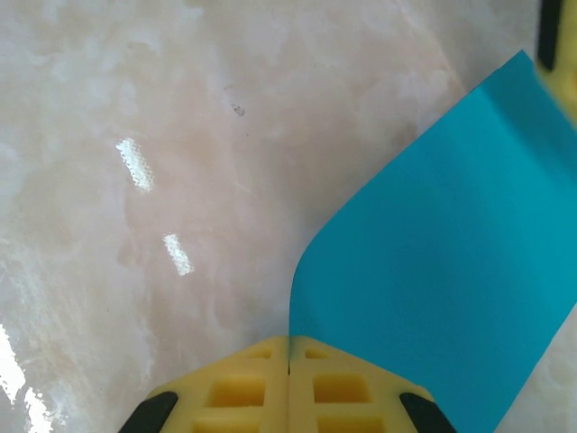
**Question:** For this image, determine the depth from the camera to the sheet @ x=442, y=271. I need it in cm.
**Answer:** 13.8

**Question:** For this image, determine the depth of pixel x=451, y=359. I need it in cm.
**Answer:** 13.3

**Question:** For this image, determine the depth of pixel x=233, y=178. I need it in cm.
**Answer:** 12.8

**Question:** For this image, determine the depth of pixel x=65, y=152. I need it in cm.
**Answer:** 11.5

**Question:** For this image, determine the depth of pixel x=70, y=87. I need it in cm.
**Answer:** 12.0

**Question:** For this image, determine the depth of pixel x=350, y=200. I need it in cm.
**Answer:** 13.7

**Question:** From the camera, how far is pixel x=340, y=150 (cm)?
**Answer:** 14.3

